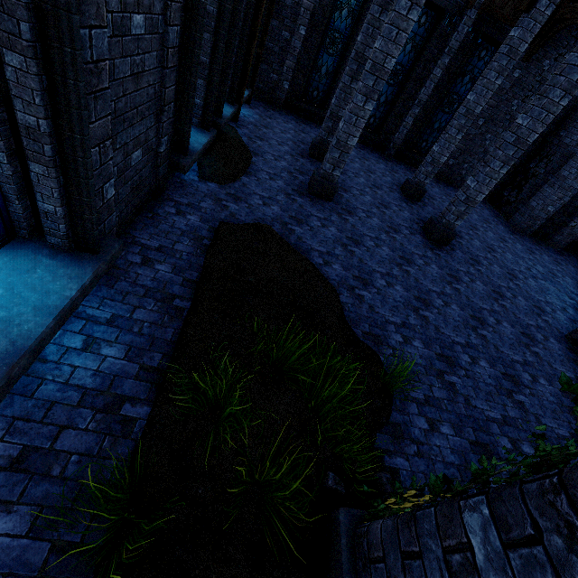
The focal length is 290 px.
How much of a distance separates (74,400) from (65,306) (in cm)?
90

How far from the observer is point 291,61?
12.4 meters

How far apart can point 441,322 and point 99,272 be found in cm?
601

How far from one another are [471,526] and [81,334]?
12.3ft

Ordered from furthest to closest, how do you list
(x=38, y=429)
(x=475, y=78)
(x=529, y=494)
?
(x=475, y=78) > (x=38, y=429) > (x=529, y=494)

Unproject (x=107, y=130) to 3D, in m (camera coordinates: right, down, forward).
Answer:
(-1.95, -1.70, 3.10)

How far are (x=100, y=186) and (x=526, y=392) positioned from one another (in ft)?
24.8

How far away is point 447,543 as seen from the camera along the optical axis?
1.62 meters

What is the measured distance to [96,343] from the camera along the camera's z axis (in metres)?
3.21

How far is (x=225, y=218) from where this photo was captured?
580cm

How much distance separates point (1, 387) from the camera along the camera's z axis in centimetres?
219

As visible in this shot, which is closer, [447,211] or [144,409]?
[144,409]

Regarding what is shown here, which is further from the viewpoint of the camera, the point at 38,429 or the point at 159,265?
the point at 159,265

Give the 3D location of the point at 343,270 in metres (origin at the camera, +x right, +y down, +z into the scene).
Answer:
(1.14, -0.39, 6.03)

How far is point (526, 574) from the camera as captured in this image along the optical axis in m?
1.26

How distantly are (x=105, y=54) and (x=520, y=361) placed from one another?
27.1ft

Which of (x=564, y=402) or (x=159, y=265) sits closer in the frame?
(x=159, y=265)

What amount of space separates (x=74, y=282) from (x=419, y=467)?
4475 millimetres

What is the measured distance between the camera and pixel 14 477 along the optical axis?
228cm

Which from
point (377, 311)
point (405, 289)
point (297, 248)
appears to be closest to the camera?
point (377, 311)

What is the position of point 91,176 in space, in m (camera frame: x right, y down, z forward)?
(-1.84, -1.05, 2.69)

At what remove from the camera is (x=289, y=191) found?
776 cm

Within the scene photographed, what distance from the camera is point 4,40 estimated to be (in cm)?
191
